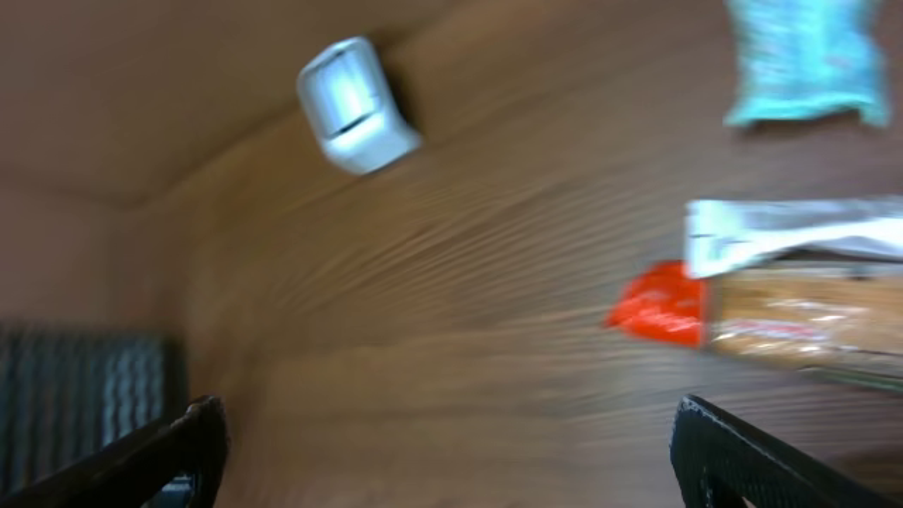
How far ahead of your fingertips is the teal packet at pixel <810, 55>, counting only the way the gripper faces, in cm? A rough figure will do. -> Something like 27cm.
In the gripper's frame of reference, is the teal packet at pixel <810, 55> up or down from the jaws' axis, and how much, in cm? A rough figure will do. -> The gripper should go 6cm up.
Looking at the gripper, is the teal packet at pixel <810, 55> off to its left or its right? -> Right, as far as I can tell.
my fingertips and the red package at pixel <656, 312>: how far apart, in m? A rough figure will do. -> approx 0.26m
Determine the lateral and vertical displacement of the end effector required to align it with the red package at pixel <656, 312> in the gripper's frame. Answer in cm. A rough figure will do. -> It's 14cm right and 10cm down.
